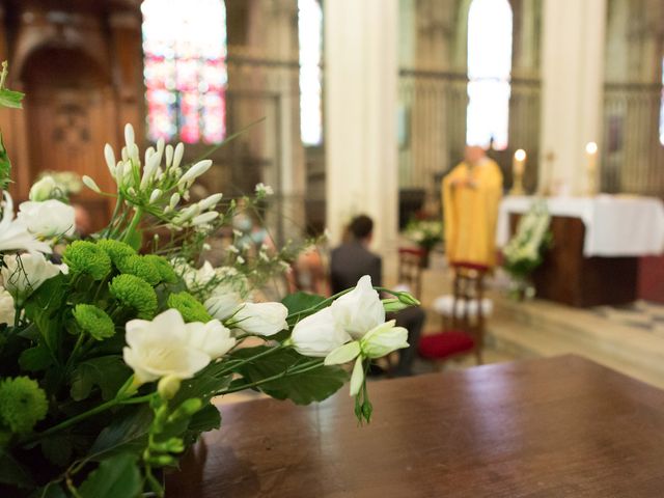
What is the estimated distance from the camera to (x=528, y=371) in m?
1.71

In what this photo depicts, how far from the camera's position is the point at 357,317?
0.72m

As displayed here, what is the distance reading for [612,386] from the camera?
1.58m

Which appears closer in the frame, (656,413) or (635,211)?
(656,413)

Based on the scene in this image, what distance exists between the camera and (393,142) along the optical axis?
802cm

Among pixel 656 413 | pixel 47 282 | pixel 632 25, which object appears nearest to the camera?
pixel 47 282

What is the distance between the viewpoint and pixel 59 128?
6977 mm

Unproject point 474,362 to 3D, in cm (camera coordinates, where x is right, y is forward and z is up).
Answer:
(116, 521, -93)

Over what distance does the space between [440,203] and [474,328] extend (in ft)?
22.0

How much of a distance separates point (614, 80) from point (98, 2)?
10589mm

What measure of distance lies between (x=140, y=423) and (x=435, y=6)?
46.2 feet

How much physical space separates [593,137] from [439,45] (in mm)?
5944

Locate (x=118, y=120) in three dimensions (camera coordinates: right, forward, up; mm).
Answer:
(-2330, 6988, 1400)

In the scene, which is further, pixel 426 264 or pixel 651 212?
pixel 426 264

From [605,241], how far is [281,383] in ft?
17.7

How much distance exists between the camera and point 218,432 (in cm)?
133

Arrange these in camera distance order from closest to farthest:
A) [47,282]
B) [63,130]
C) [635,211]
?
[47,282] → [635,211] → [63,130]

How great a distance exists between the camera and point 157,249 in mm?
1115

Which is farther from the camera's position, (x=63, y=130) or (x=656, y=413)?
(x=63, y=130)

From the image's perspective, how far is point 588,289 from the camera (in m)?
5.89

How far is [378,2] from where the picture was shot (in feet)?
25.3

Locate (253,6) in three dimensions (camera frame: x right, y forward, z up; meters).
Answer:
(-1.57, 12.82, 4.86)

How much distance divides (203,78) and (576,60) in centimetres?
597
